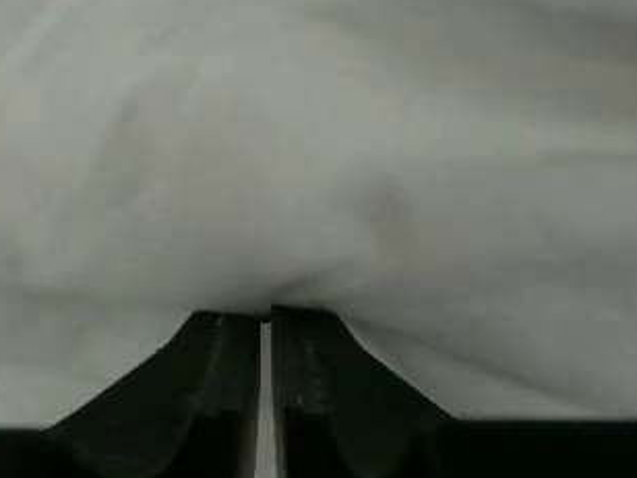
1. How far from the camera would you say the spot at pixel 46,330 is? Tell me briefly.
Estimated at 15.6 centimetres.
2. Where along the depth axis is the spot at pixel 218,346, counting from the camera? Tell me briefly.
Close to 10.6 centimetres.
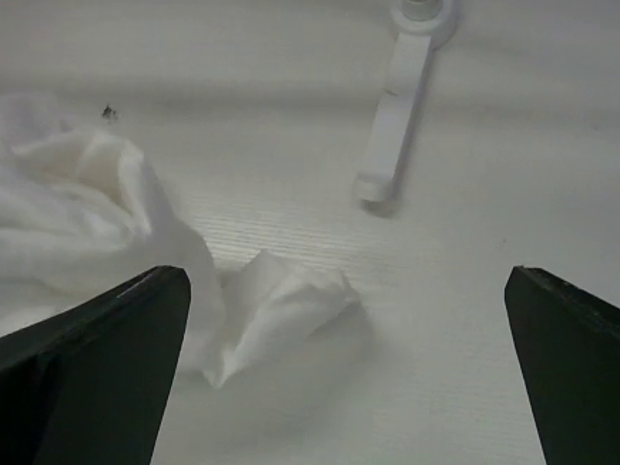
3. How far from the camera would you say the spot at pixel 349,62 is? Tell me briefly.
Estimated at 50.3 centimetres.
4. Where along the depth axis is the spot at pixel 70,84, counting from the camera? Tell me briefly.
Close to 56.1 centimetres.
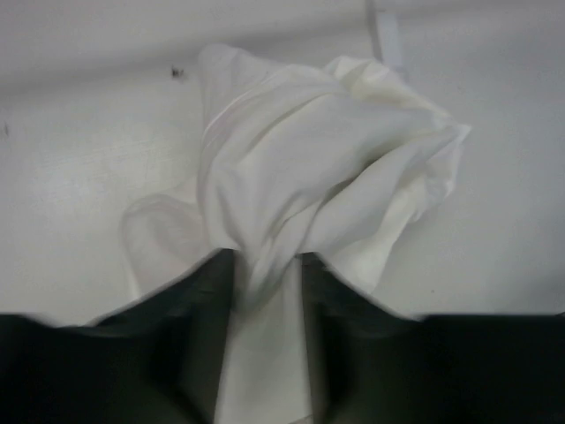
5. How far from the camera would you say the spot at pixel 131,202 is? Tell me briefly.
Estimated at 38.9 centimetres.
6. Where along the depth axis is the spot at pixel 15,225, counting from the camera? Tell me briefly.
Close to 36.6 centimetres.
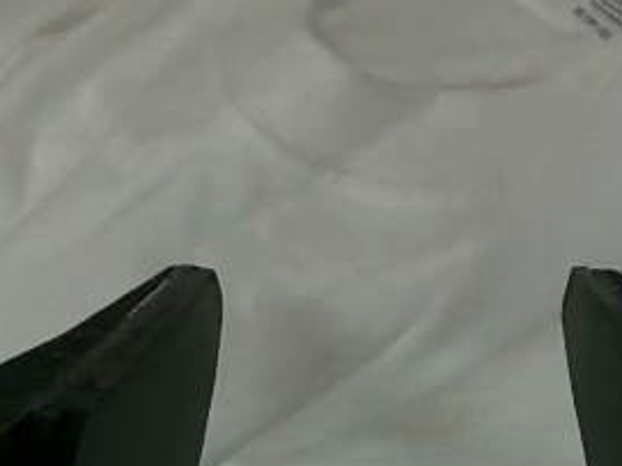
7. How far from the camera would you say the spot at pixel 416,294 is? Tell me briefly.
Estimated at 19.4 centimetres.
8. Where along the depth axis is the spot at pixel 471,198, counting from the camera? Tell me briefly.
Close to 19.5 centimetres.
